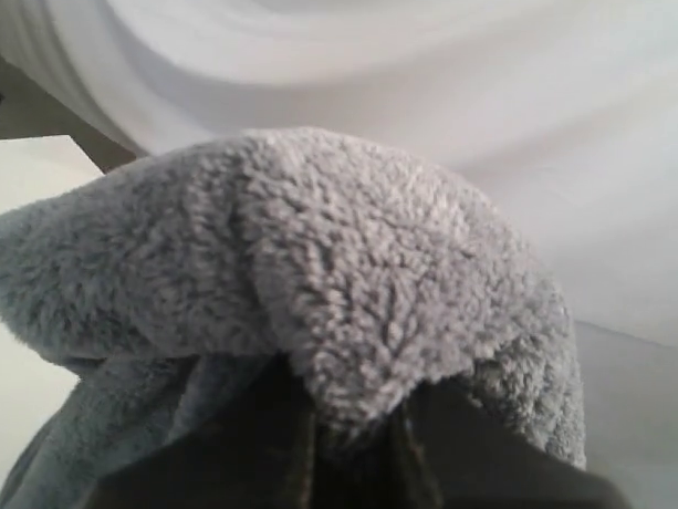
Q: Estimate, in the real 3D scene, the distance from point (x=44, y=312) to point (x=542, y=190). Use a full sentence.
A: The actual distance between point (x=44, y=312) and point (x=542, y=190) is close to 0.912 metres.
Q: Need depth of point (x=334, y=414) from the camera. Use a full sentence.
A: The range from the camera to point (x=334, y=414) is 0.079 metres.
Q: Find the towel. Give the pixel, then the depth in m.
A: (x=355, y=286), 0.084 metres
